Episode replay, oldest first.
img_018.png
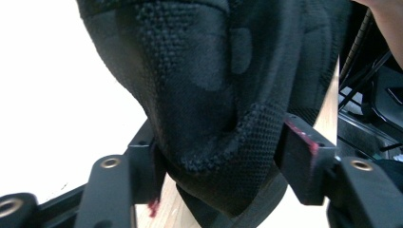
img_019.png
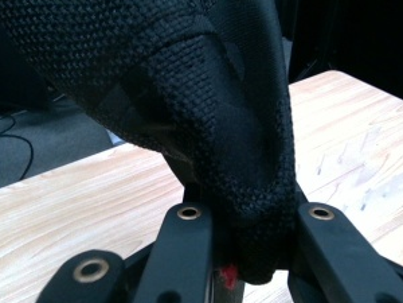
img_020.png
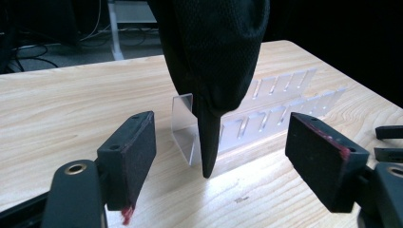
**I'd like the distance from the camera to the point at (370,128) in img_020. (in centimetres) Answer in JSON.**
{"estimate_cm": 39.6}

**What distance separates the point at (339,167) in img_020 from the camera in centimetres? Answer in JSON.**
{"estimate_cm": 6.8}

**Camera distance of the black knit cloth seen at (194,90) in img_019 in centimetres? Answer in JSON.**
{"estimate_cm": 7.1}

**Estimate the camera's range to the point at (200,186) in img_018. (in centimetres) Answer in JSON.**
{"estimate_cm": 8.7}

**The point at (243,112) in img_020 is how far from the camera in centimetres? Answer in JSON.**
{"estimate_cm": 36.9}

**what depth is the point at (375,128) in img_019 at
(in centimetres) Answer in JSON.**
{"estimate_cm": 47.0}

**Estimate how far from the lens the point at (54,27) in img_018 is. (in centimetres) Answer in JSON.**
{"estimate_cm": 27.3}

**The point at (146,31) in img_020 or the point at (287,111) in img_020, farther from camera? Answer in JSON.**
{"estimate": "point at (146,31) in img_020"}

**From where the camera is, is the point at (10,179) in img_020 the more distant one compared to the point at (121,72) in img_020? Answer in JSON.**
{"estimate": false}

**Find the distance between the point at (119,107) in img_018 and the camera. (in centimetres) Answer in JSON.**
{"estimate_cm": 23.2}

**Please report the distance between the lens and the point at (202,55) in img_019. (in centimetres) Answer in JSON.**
{"estimate_cm": 7.1}

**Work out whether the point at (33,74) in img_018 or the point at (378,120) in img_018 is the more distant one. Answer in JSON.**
{"estimate": "point at (378,120) in img_018"}

